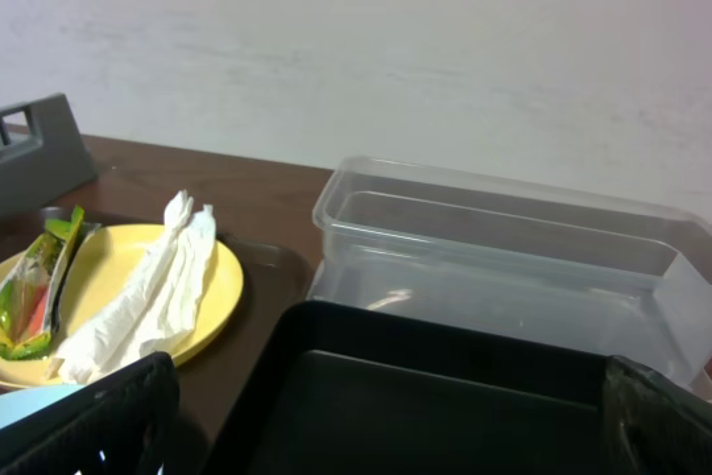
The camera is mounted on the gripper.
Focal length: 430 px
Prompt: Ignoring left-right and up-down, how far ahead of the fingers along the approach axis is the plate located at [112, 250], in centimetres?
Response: 26.2 centimetres forward.

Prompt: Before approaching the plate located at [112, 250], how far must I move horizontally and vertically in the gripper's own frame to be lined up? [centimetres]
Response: Move the gripper 24.0 centimetres to the left and 9.6 centimetres down.

